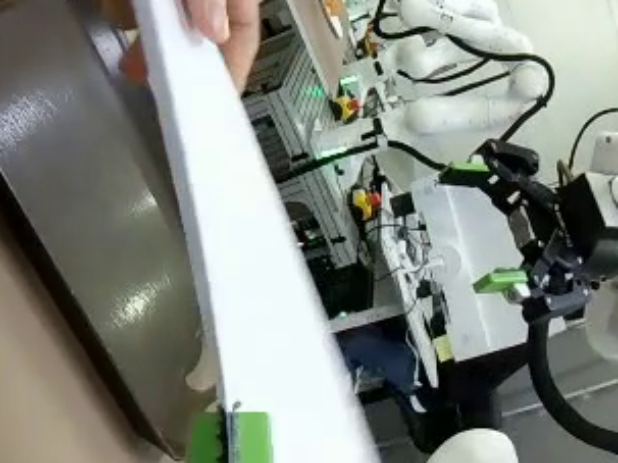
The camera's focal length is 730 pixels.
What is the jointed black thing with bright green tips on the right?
It is a robot gripper with green-tipped fingers.
From the camera, how far is the spot @ (60,186) (cm)?
54.0
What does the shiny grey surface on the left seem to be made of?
Smooth, shiny metal
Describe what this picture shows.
A hand holds a long white object close to the camera in a robotics lab, with white robot arms, black cables and a green-tipped gripper behind it.
